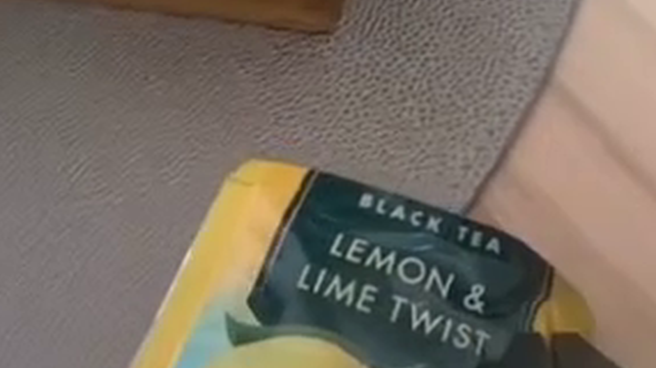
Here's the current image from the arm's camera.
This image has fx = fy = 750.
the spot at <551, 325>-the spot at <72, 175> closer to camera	spot at <551, 325>
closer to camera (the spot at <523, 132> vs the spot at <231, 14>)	spot at <523, 132>
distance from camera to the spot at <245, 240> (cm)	11
